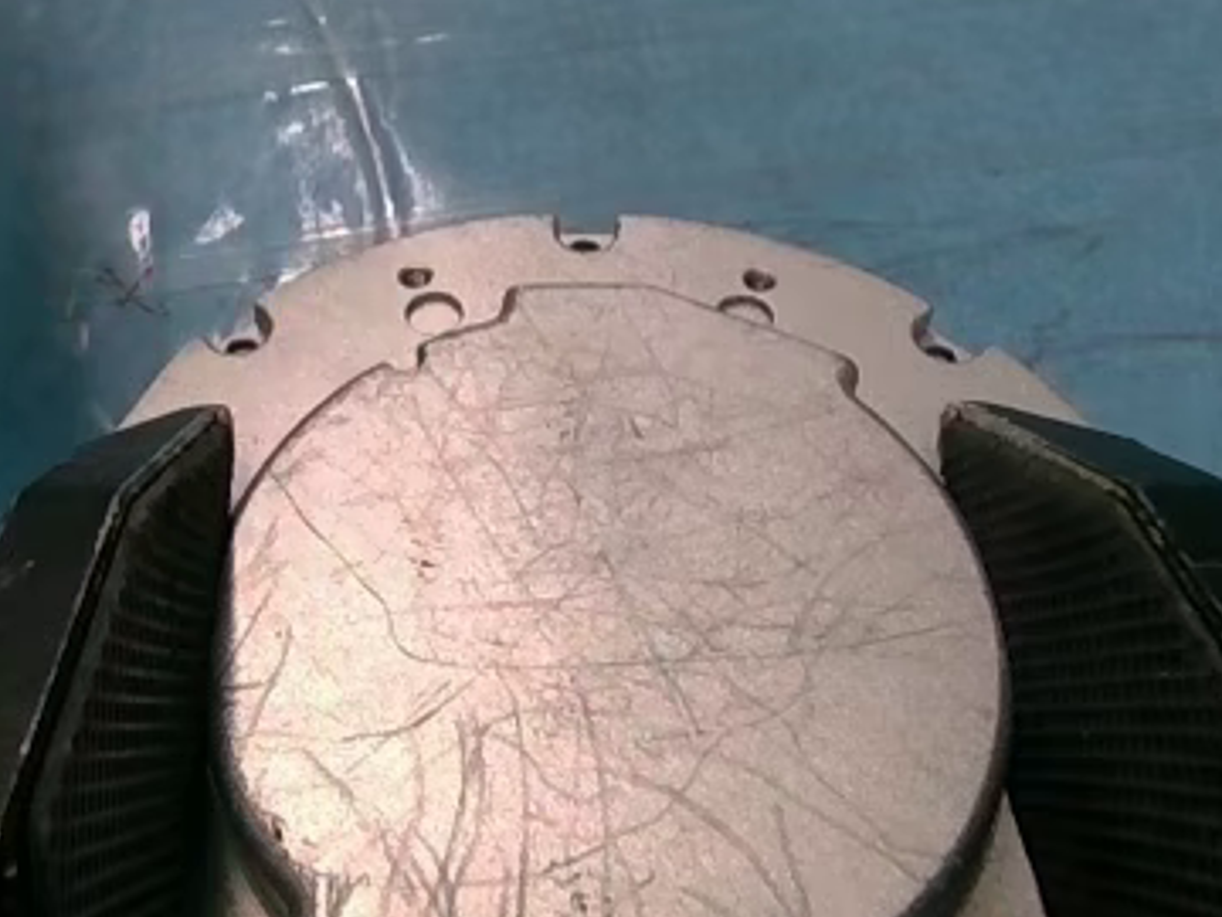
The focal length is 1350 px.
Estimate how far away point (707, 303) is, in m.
0.12
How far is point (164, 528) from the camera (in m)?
0.09
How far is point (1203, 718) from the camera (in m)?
0.07
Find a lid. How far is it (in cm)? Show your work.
Pixel: (605, 646)
Edges: (249, 803), (955, 521)
Span in the image = √((955 − 249)² + (803 − 521)²) = 760 px
Physical span ≈ 5.1 cm
Distance = focal length × physical span ÷ span in the image = 1350 × 5.1 ÷ 760 = 9.1 cm
